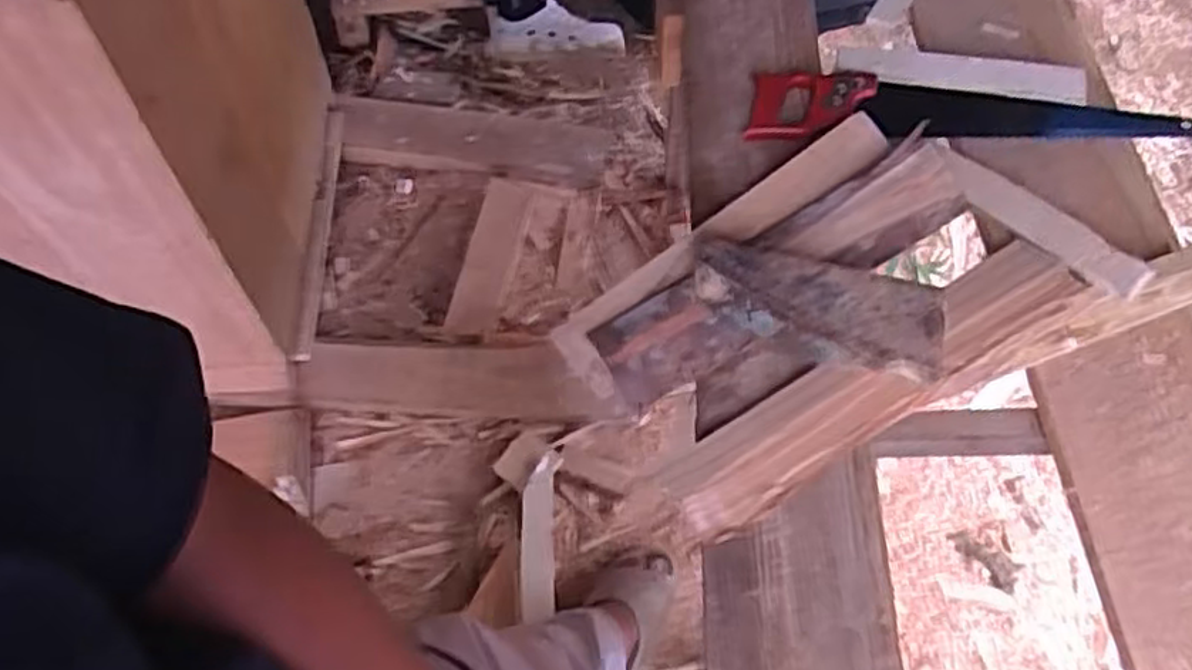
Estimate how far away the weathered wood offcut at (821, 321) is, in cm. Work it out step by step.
Edge pixels: (695, 279), (944, 336)
Real size ≈ 23.2 cm
Size in pixels = √((944 - 695)² + (336 - 279)²) = 255 px
Focal length ≈ 930 px
Distance from the camera = focal length × real size / size in pixels = 930 × 23.2 / 255 = 84.6 cm
